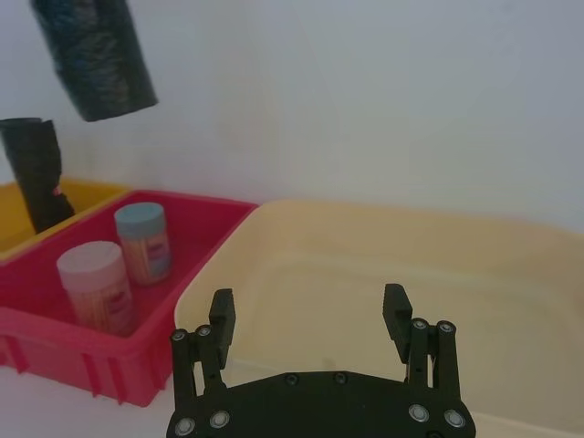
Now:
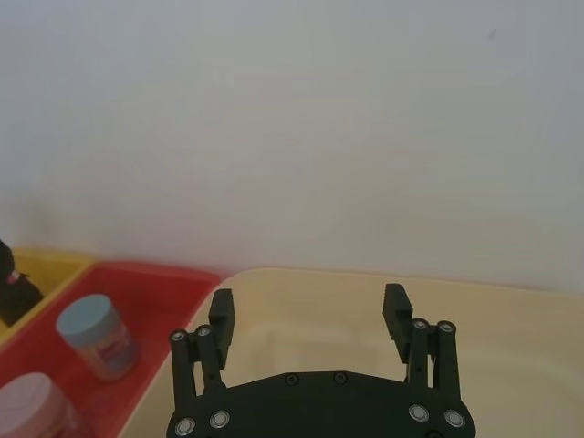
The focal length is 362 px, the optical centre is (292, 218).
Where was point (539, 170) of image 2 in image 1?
[532, 120]
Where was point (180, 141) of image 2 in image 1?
[247, 78]
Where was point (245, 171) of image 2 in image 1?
[299, 108]
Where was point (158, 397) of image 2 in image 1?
[216, 270]
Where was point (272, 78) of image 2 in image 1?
[339, 29]
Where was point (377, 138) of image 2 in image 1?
[414, 86]
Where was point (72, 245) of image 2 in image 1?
[109, 177]
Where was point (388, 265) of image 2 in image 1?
[405, 202]
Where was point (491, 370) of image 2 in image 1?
[485, 294]
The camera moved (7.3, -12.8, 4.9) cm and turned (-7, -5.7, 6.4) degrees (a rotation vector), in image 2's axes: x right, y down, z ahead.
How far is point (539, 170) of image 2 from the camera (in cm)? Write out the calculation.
In image 1: (532, 120)
Lens distortion: small
Corrected for the turn = (532, 120) rotated by (7, 5.7, -6.4) degrees = (584, 29)
Parallax in y = 29 − 170 = -141 px
Pixels from centre = 29 − 218 = -189 px
Depth = (focal length × move down − pixels from centre × move ahead) ÷ parallax = (362 × (-12.8) − (-189) × 4.9) ÷ (-141) = (-4633.6 − (-926.1)) ÷ (-141) = -3707.5 ÷ (-141) = 26.3 cm
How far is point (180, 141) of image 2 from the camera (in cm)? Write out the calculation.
In image 1: (247, 78)
Lens distortion: small
Corrected for the turn = (247, 78) rotated by (7, 5.7, -6.4) degrees = (263, 30)
Parallax in y = 30 − 141 = -111 px
Pixels from centre = 30 − 218 = -188 px
Depth = (focal length × move down − pixels from centre × move ahead) ÷ parallax = (362 × (-12.8) − (-188) × 4.9) ÷ (-111) = (-4633.6 − (-921.2)) ÷ (-111) = -3712.4 ÷ (-111) = 33.4 cm
